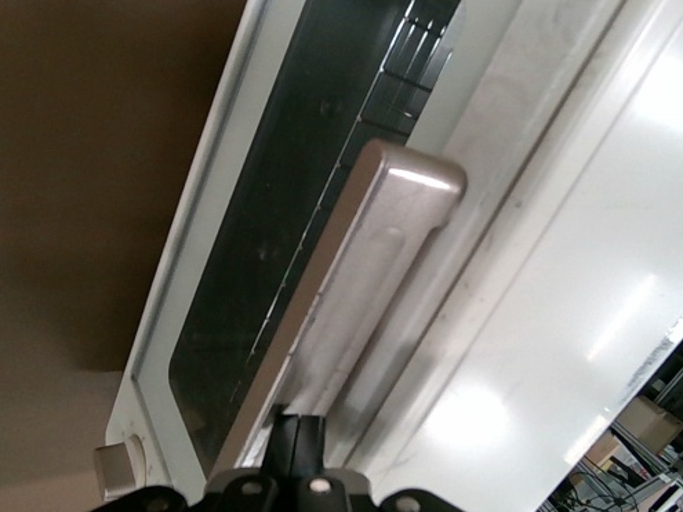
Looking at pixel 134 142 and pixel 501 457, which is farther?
pixel 134 142

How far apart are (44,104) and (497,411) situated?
24.0cm

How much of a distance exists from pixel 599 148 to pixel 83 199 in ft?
0.833

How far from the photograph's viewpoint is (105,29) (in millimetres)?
243

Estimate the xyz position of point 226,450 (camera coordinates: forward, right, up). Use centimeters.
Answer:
(16.9, -3.6, -6.2)

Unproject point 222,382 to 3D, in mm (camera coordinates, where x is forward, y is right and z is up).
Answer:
(240, -54, -57)

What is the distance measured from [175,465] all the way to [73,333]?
0.118 metres

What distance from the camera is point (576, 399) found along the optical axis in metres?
0.234

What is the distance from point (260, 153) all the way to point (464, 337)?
127 mm

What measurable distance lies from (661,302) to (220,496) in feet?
0.646

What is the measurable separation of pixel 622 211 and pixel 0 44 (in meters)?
0.251

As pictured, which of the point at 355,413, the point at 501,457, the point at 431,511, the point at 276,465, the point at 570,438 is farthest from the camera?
the point at 570,438

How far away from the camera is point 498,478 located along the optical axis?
239mm

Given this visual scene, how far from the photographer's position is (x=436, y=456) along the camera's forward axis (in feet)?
0.604

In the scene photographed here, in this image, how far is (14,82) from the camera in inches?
9.28

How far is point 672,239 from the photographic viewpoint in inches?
7.25

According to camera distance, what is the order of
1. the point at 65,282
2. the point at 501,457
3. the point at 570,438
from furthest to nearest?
the point at 65,282 > the point at 570,438 > the point at 501,457

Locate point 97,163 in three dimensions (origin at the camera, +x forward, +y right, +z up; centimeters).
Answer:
(27.6, -12.8, 4.8)

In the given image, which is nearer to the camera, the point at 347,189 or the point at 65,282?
the point at 347,189

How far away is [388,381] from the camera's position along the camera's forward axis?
0.153 m

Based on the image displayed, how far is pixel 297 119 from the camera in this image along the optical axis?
210 millimetres

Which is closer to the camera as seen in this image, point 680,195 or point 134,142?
point 680,195

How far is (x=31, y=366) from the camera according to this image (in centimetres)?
32.4
